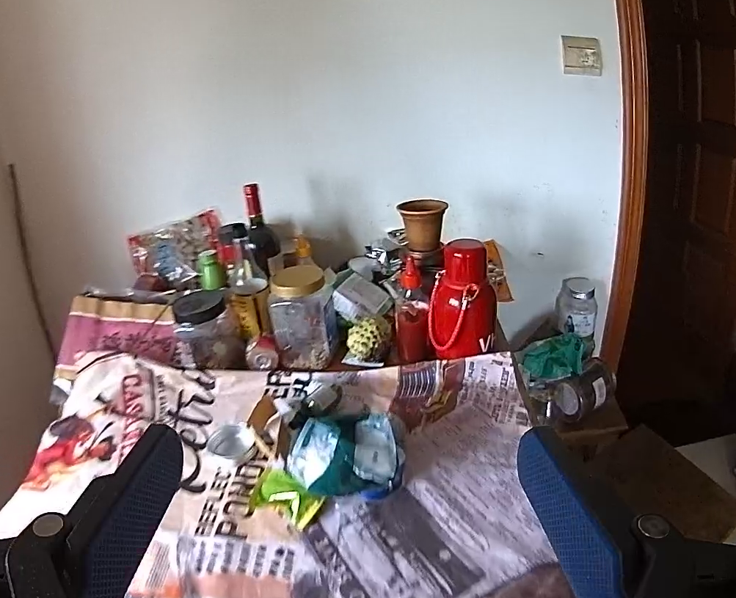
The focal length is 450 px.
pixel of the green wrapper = column 286, row 498
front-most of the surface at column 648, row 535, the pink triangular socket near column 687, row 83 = Not in frame
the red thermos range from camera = 63.9 centimeters
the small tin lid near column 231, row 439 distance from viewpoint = 59.4 centimeters
